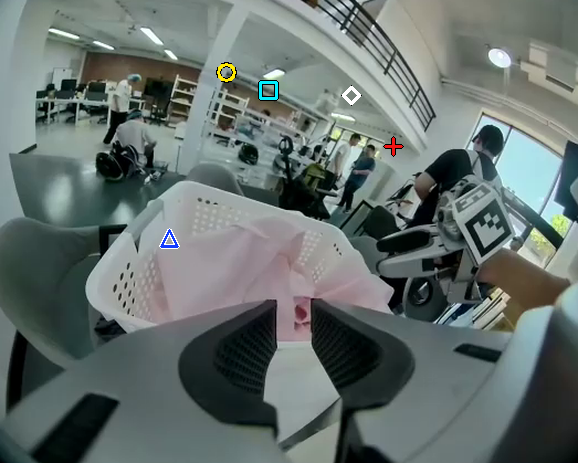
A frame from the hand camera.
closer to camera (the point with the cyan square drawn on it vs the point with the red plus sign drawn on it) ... The point with the cyan square drawn on it
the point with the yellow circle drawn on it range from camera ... 1.58 m
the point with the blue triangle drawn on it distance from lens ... 0.26 m
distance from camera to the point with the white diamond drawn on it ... 3.09 m
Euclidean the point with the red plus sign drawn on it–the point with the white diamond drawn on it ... 2.35 m
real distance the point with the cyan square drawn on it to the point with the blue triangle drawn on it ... 2.85 m
